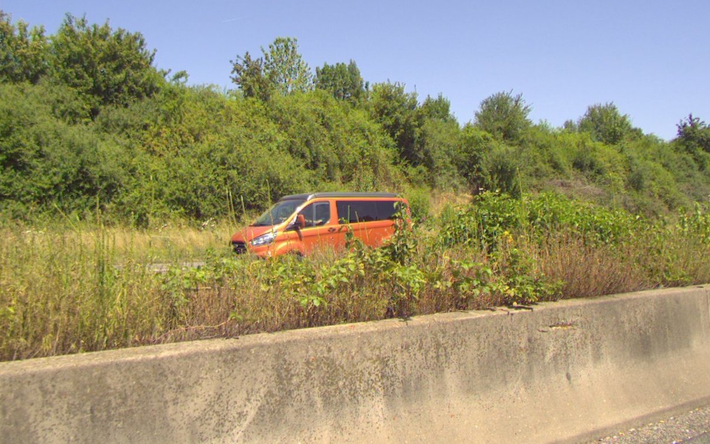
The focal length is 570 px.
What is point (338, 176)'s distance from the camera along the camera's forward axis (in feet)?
110

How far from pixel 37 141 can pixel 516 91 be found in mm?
35861

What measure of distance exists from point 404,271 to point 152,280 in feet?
32.2

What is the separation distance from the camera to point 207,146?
25914mm

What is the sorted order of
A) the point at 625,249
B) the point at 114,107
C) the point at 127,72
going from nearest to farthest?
the point at 625,249, the point at 114,107, the point at 127,72

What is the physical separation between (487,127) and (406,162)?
23.6 feet

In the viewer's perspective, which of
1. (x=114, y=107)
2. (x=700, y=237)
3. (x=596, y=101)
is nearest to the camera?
(x=700, y=237)

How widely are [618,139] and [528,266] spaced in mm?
50210

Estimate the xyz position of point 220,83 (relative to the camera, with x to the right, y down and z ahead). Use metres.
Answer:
(-7.24, -7.11, 29.76)

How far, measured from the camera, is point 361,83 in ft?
152

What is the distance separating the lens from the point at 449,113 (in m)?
49.4

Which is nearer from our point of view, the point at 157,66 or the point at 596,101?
the point at 157,66

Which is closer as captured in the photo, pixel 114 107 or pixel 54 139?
pixel 54 139

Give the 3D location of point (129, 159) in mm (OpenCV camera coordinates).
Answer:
(-9803, -2609, 23804)

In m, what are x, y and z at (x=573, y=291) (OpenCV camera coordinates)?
(1.54, 0.48, 4.36)

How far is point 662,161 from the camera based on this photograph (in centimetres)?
5448

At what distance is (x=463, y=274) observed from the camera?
379 cm

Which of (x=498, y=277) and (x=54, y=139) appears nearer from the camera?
(x=498, y=277)

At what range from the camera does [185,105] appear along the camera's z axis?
92.0 ft

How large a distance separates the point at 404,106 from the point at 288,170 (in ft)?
39.6

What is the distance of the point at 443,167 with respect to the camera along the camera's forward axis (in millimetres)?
39499

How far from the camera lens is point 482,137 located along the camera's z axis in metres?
39.8

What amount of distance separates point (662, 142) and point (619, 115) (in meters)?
8.44
